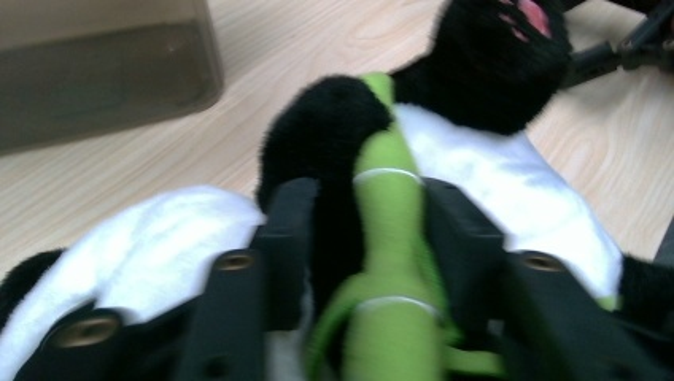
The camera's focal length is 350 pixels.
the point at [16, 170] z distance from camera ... 0.227 meters
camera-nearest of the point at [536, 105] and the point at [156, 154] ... The point at [536, 105]
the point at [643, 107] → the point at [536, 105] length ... 0.210 meters
